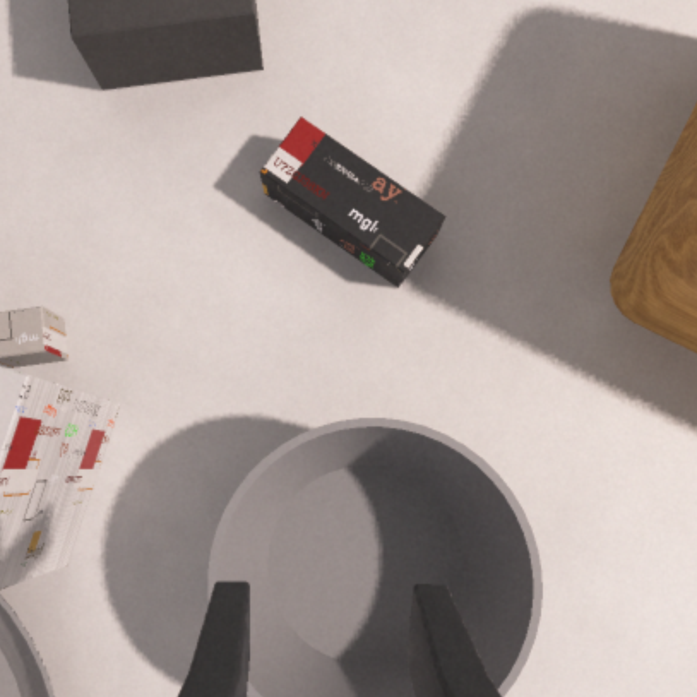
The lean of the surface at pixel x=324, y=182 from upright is 90°.
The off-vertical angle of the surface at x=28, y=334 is 90°.
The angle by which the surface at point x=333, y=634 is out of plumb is 90°.
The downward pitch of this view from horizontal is 81°.
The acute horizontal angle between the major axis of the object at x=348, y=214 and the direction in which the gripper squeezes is 35°.
